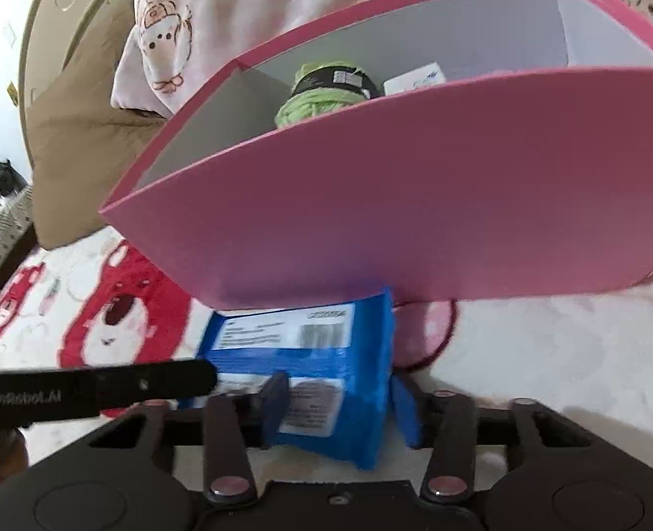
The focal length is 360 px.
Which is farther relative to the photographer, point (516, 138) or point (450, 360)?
point (450, 360)

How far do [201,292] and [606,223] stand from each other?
22.4 cm

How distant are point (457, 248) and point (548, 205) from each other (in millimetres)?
41

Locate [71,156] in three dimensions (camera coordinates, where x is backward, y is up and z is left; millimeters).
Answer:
(-479, 188, 418)

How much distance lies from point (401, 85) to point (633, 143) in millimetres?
172

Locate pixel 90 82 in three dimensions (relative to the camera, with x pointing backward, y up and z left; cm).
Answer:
(-40.6, 27.5, 34.5)

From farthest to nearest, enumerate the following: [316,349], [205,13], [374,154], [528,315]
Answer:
[205,13]
[316,349]
[528,315]
[374,154]

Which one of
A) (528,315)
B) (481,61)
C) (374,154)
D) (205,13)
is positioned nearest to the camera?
(374,154)

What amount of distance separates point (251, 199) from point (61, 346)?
35.3 centimetres

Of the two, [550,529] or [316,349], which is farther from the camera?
[316,349]

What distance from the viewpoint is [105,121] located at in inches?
16.22

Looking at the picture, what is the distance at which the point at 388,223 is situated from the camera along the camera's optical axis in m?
0.136

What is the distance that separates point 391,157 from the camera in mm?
111

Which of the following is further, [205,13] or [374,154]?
[205,13]

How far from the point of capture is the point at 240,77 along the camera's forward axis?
0.300 m

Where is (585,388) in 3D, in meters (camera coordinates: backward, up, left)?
(-0.109, -0.045, -0.099)

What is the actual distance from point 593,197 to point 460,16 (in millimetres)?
202

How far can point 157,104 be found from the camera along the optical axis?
1.223 feet

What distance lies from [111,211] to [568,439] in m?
0.217

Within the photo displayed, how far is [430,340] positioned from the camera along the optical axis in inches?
6.25

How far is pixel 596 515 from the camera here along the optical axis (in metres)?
0.035

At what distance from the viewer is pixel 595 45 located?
140 mm

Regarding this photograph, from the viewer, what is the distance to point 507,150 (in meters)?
0.096
